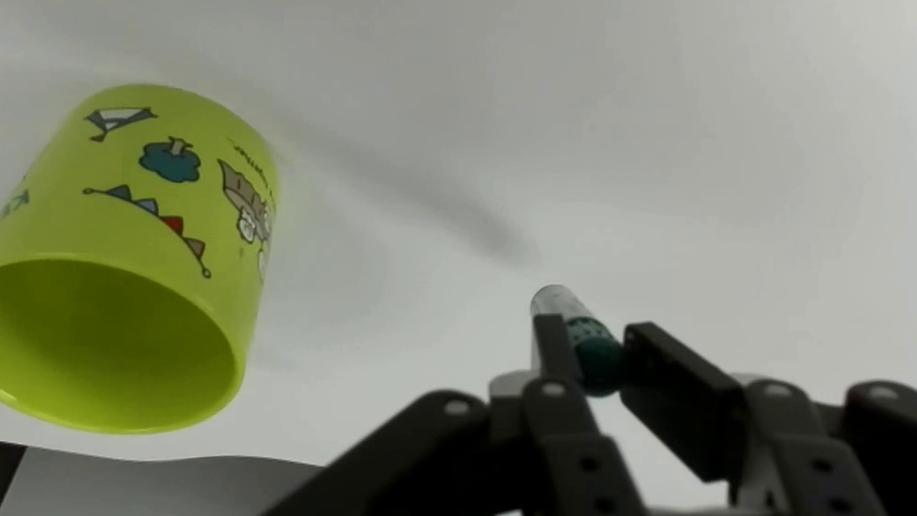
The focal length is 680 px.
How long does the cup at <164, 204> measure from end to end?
I'd guess 124 mm.
